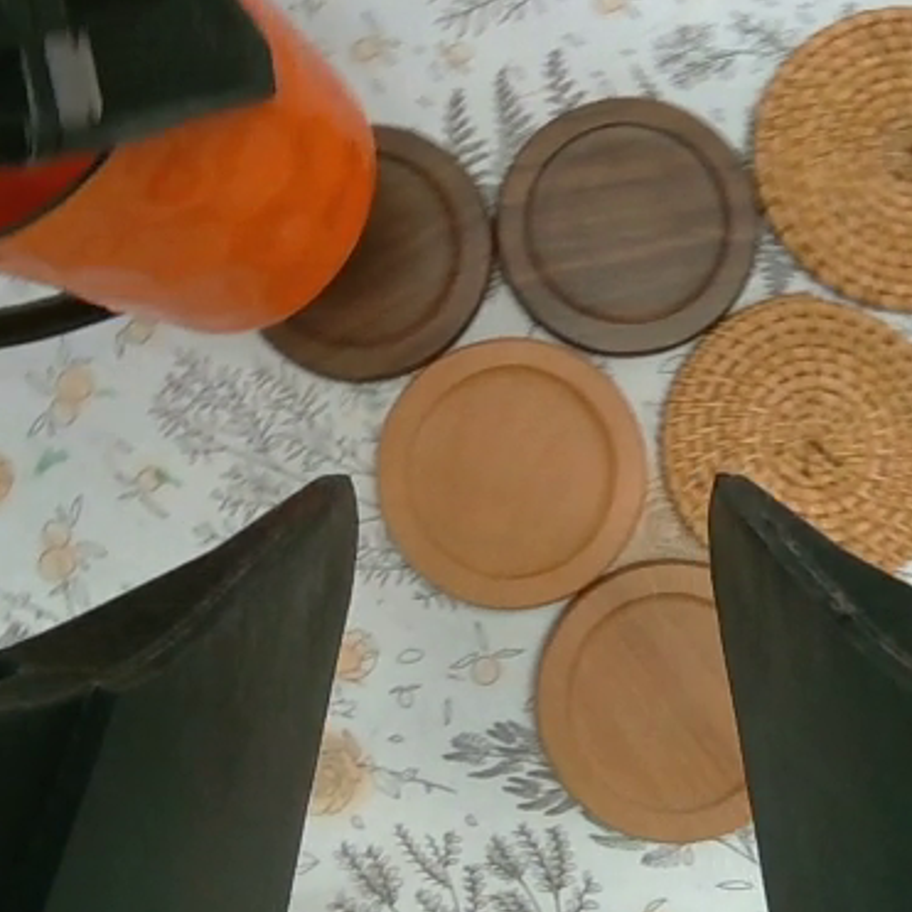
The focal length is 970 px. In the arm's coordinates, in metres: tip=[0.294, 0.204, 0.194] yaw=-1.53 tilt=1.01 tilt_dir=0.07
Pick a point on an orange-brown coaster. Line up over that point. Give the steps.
Orange-brown coaster: pixel (514, 456)
Going straight down, the gripper lands at: (556, 505)
Gap right in the picture ~ -0.014 m
Gap up in the picture ~ 0.017 m
Picture right, in the arm's axes = (cos(yaw), sin(yaw)) = (cos(-1.53), sin(-1.53)) = (0.041, -0.999)
Picture up, in the arm's axes = (-sin(yaw), cos(yaw)) = (0.999, 0.041)
Move = gap right * picture right + gap up * picture up = -0.014 * (0.041, -0.999) + 0.017 * (0.999, 0.041) = (0.016, 0.015) m
Target = tip + move = (0.294, 0.204) + (0.016, 0.015) = (0.310, 0.219) m
Distance to move = sqrt(0.016**2 + 0.015**2) = 0.022 m
Lined up before moving (within 0.02 m)? 0.022 >= 0.02, so no
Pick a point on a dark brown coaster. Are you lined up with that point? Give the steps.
Dark brown coaster: pixel (628, 222)
Going straight down, the gripper lands at: (556, 505)
Gap right in the picture ~ 0.024 m
Gap up in the picture ~ 0.096 m
Picture right, in the arm's axes = (cos(yaw), sin(yaw)) = (cos(-1.53), sin(-1.53)) = (0.041, -0.999)
Picture up, in the arm's axes = (-sin(yaw), cos(yaw)) = (0.999, 0.041)
Move = gap right * picture right + gap up * picture up = 0.024 * (0.041, -0.999) + 0.096 * (0.999, 0.041) = (0.097, -0.020) m
Target = tip + move = (0.294, 0.204) + (0.097, -0.020) = (0.391, 0.184) m
Distance to move = sqrt(0.097**2 + (-0.020)**2) = 0.099 m
Lined up (within 0.02 m)? 0.099 >= 0.02, so no
